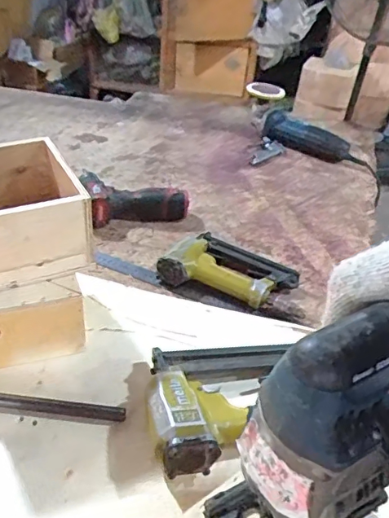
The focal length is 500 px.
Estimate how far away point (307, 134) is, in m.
1.090
